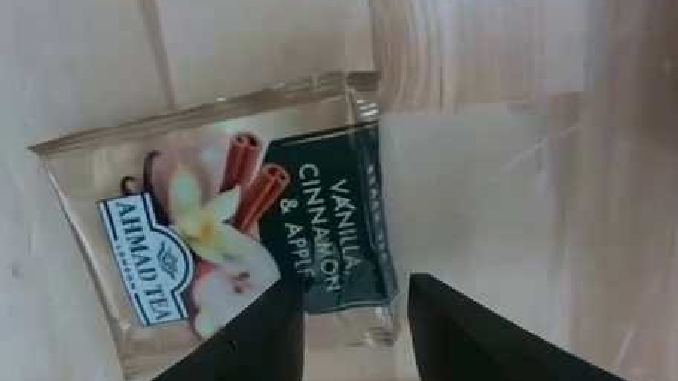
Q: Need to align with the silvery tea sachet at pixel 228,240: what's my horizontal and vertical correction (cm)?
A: left by 3.0 cm, up by 1.0 cm
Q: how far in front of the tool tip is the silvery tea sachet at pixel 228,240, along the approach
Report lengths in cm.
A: approx. 0.5 cm
